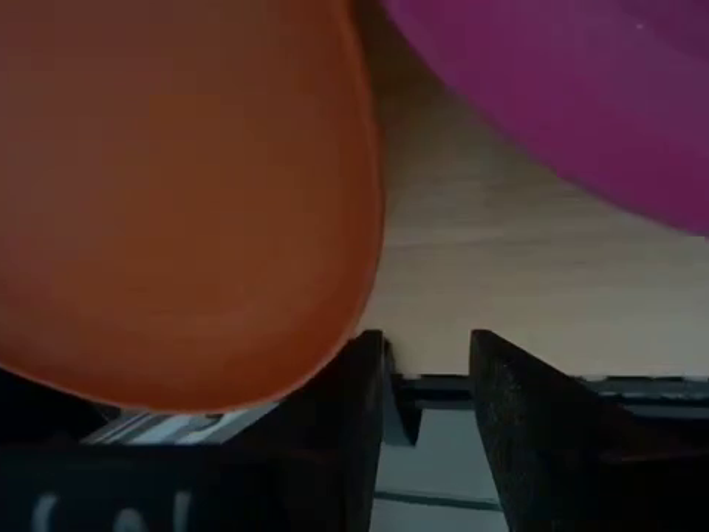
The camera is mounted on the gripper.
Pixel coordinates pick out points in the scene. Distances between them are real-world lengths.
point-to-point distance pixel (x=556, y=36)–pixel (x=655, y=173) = 0.037 meters
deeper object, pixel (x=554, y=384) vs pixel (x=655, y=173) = Pixel (x=655, y=173)
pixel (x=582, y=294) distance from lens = 0.137 meters
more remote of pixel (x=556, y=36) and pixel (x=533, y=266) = Pixel (x=533, y=266)
